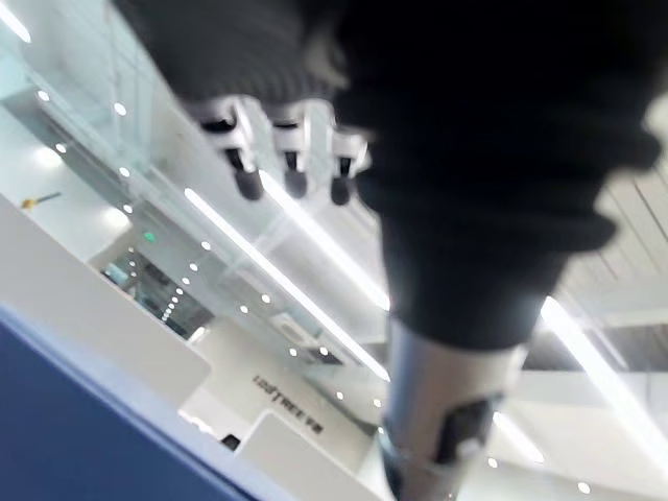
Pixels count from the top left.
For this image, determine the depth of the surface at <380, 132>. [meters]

0.093

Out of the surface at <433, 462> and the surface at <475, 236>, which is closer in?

surface at <475, 236>

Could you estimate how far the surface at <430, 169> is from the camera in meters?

0.094

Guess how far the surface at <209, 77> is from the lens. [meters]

0.107

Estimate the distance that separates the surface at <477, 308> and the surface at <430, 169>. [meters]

0.042

